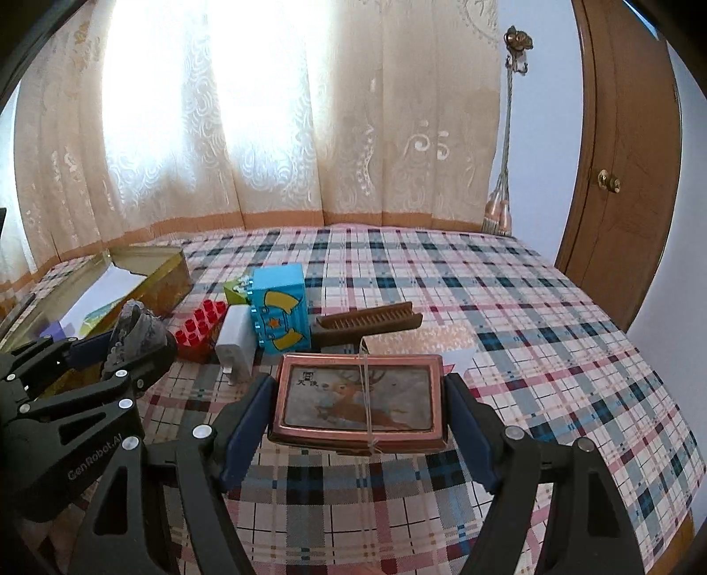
**Question:** What distance separates the surface at <214, 356> from the camera?
**Answer:** 8.1 inches.

**Question:** How far does the surface at <194, 209> sit from the surface at <453, 415>?
**Answer:** 20.3 inches.

**Question:** Please tell me the depth of the surface at <379, 526> as seen from the camera.
**Answer:** 4.3 inches.

**Question:** Which object, the surface at <453, 415> or the surface at <518, 497>, has more distance to the camera?
**Answer:** The surface at <453, 415>.

**Question:** Estimate, in the real 3D scene, the distance from the surface at <518, 497> to the surface at <214, 356>.
**Answer:** 9.0 inches.

